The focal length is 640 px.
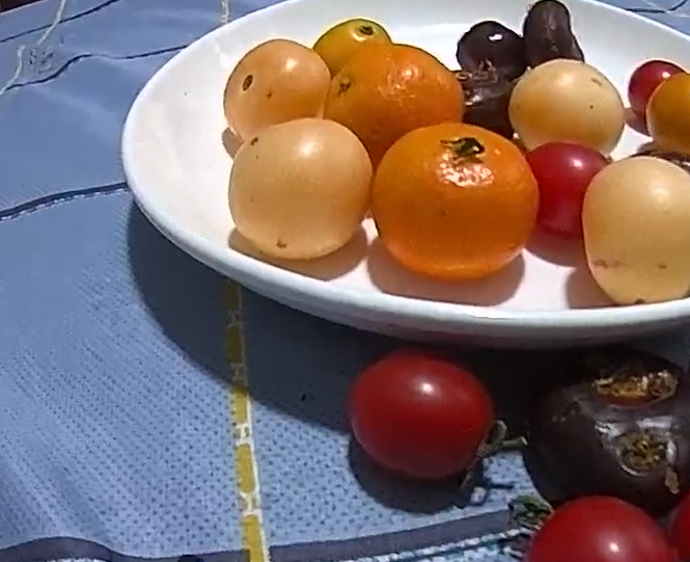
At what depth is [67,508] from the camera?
0.450ft

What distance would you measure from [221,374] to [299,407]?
26mm

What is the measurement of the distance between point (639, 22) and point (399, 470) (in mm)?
264

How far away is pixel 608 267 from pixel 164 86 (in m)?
0.179

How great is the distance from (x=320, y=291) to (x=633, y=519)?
7.9 centimetres

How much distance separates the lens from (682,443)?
119 millimetres

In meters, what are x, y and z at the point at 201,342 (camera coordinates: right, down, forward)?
(-0.042, 0.017, 0.182)

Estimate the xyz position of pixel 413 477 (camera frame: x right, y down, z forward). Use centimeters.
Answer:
(1.5, 4.5, 14.3)

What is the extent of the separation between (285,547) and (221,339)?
69mm

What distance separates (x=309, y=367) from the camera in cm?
17.2

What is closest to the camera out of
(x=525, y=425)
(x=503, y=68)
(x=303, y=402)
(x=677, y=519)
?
(x=677, y=519)

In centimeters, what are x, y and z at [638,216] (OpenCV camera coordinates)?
(6.9, -1.7, 14.0)

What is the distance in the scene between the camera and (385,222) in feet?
0.544

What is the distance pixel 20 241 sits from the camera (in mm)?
234

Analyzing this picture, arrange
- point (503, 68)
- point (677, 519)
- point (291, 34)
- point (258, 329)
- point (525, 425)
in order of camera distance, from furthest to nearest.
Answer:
point (291, 34), point (503, 68), point (258, 329), point (525, 425), point (677, 519)

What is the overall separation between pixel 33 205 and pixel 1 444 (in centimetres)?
13.1

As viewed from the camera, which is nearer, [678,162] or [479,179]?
[479,179]

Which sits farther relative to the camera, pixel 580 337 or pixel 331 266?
pixel 331 266

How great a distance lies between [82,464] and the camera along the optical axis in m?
0.151

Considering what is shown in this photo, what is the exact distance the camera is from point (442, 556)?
12.7 cm

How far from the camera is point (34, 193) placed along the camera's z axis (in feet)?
0.853

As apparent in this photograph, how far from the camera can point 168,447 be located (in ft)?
0.509

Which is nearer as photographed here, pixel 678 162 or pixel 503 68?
pixel 678 162
